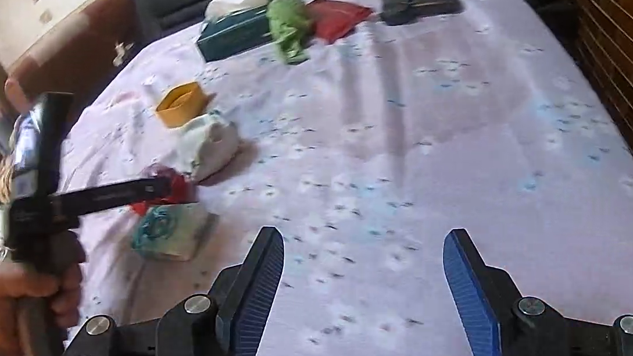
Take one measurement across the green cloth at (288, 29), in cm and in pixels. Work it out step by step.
Real size ≈ 6.3 cm
Endpoints: (271, 35), (311, 22)
Apparent size = √((311 − 271)² + (35 − 22)²) = 42 px
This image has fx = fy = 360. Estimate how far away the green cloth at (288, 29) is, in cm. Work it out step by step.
Depth = focal length × real size / apparent size = 360 × 6.3 / 42 = 54.0 cm
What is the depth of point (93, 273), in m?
0.283
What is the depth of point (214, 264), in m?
0.265
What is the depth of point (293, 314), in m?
0.219
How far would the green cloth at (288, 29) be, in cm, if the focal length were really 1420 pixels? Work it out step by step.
Depth = focal length × real size / apparent size = 1420 × 6.3 / 42 = 213.0 cm
